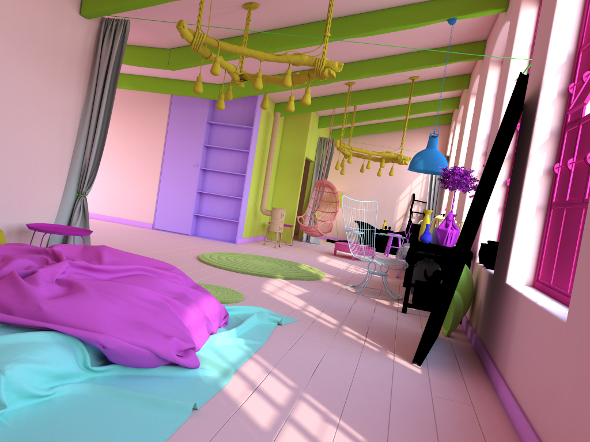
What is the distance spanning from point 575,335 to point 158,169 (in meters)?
9.30

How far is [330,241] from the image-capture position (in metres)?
14.6

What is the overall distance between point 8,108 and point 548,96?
4601mm

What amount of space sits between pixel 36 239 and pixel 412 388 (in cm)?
411

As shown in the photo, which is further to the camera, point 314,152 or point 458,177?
point 314,152

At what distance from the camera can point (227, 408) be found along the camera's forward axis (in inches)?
101

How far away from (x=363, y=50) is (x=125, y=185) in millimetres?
5575

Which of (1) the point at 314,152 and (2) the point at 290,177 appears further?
(1) the point at 314,152

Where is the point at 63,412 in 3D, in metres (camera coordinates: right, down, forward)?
(-1.02, 0.82, 2.25)

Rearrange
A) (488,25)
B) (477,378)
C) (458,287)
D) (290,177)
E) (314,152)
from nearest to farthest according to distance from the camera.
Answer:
(477,378) → (458,287) → (488,25) → (290,177) → (314,152)

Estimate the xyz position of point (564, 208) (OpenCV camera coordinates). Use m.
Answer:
(1.82, -0.13, 3.44)

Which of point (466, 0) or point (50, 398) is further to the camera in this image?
point (466, 0)

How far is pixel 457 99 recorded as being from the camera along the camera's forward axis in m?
12.3

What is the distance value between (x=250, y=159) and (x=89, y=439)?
8.36m

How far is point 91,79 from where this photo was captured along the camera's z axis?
573 centimetres

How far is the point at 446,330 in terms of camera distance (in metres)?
4.98

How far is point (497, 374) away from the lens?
3.54m

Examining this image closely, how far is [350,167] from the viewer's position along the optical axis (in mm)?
15090

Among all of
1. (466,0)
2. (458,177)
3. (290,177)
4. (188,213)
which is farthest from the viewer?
(290,177)

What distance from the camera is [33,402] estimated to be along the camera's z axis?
2294 millimetres

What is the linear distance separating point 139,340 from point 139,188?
8.37 meters

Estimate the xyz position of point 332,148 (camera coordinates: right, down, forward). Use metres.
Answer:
(0.97, -2.06, 13.35)

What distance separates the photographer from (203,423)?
2358 mm
